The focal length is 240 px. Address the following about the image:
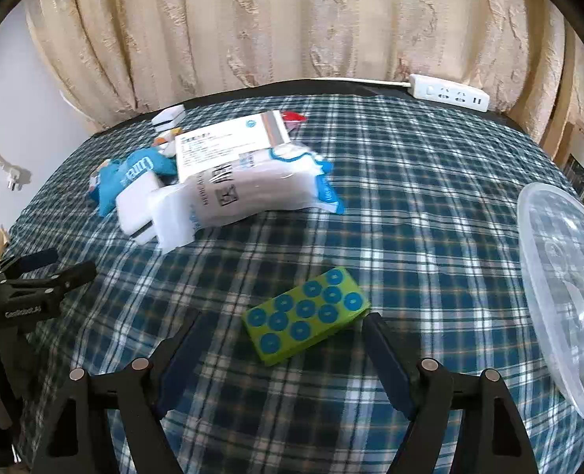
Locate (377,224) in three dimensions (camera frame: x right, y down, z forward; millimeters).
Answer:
(61, -9, 166)

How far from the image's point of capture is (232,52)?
36.9 cm

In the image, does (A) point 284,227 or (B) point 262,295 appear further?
(A) point 284,227

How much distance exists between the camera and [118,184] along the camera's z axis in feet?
0.668

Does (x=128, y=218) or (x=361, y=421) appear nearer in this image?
(x=361, y=421)

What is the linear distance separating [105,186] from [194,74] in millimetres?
357

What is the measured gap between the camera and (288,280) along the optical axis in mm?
144

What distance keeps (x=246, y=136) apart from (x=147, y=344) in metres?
0.182

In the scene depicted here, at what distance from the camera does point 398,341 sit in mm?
80

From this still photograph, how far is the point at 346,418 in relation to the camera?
9.0 cm

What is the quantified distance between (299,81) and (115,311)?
1.546 ft

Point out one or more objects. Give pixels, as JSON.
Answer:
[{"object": "hanging plug", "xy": [15, 176]}]

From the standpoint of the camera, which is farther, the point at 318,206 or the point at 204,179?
the point at 318,206

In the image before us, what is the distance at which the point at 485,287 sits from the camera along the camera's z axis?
0.398 feet

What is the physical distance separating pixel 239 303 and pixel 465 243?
16.2 centimetres

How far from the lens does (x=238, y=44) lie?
353 mm

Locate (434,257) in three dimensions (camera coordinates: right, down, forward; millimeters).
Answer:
(96, 13, 142)

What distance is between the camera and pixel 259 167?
15.1cm
